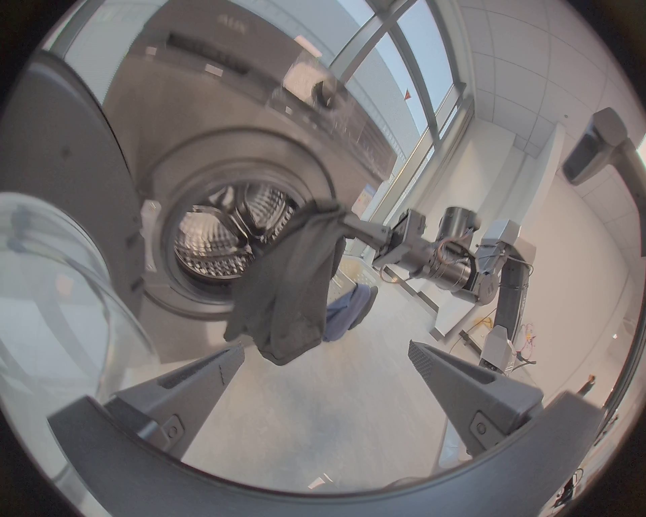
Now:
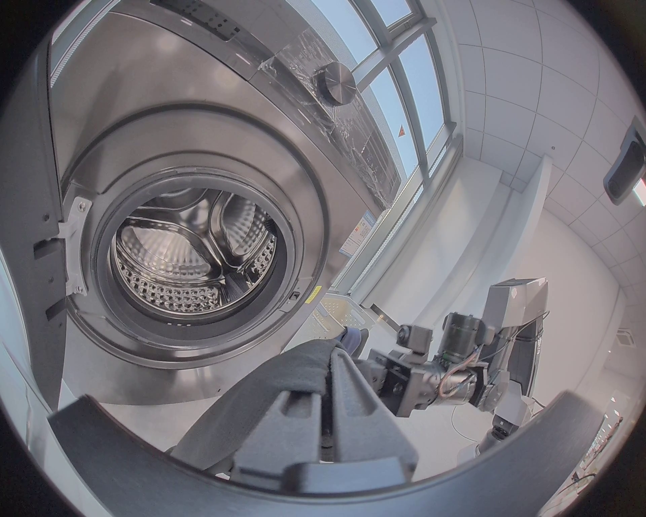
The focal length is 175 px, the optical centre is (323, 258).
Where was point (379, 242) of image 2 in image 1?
[389, 206]
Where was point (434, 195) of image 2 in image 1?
[445, 157]
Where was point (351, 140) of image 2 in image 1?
[347, 133]
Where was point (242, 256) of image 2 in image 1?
[264, 228]
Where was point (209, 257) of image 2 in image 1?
[236, 231]
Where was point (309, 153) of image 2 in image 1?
[315, 149]
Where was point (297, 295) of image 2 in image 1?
hidden
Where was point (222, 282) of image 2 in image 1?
[249, 251]
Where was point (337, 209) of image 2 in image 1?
[341, 186]
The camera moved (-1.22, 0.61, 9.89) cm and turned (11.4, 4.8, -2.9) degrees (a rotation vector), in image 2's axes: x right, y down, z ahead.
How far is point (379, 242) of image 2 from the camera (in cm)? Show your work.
Same point in image 1: (389, 206)
Lens distortion: small
Corrected for the turn = (389, 206) rotated by (-11.4, -4.8, 2.9) degrees = (372, 246)
Shift in x = 372 − 379 = -7 px, too small to triangulate
Estimated depth ≈ 201.1 cm
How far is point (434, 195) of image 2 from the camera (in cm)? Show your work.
Same point in image 1: (445, 157)
Lens distortion: too large to triangulate
Estimated depth ≈ 198.6 cm
